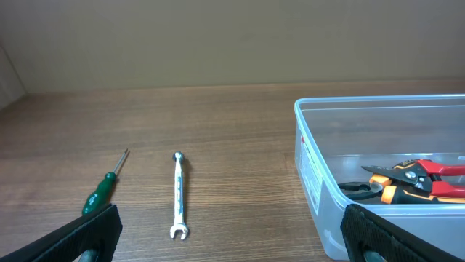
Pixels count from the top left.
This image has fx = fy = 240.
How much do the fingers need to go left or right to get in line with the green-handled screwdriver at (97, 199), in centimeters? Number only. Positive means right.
-17.2
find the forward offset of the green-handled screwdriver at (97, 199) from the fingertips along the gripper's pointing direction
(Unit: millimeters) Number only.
157
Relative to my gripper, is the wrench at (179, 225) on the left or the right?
left
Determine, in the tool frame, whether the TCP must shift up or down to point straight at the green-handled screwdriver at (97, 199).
down
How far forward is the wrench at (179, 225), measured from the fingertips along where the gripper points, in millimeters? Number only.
124
